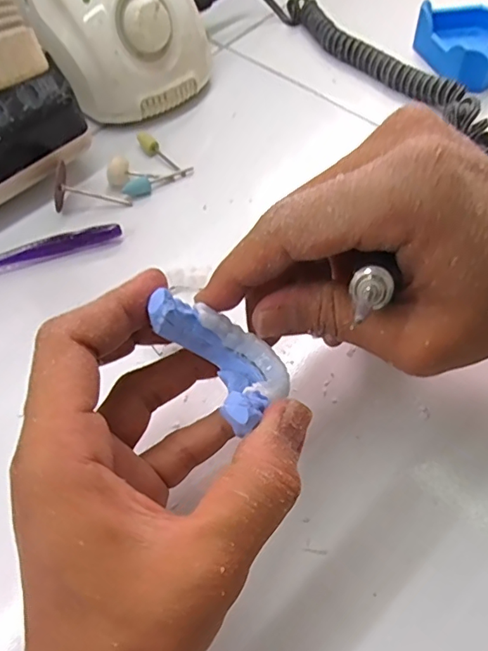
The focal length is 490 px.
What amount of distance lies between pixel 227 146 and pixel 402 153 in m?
0.238

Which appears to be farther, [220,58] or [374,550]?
[220,58]

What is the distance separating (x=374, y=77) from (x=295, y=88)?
59mm

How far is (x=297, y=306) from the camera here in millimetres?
198

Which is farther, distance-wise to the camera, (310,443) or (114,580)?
(310,443)

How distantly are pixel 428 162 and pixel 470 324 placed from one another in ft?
0.182

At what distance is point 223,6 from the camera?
458 mm

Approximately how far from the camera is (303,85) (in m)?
0.417

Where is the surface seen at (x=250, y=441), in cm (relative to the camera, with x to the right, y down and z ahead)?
(0.2, 3.8, 15.3)

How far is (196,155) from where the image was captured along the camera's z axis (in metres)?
0.373

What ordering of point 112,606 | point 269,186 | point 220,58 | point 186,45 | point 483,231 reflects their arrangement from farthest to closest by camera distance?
point 220,58
point 186,45
point 269,186
point 483,231
point 112,606

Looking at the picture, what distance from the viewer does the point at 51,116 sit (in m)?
0.333

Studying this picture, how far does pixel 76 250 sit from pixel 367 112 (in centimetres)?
23.3

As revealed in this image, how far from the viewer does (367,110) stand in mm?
398

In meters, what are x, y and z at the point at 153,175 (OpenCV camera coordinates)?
(-0.061, -0.095, 0.360)

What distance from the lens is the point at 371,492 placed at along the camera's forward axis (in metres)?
0.227

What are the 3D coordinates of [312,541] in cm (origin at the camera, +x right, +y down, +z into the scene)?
(3.2, 10.1, 21.3)

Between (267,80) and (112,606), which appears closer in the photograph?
(112,606)

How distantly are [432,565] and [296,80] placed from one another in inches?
14.26

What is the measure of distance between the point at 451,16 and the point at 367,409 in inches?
13.43

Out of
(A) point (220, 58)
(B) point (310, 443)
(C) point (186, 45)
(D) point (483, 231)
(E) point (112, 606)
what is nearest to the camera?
(E) point (112, 606)

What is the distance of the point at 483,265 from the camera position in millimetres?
168

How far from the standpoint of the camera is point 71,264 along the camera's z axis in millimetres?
318
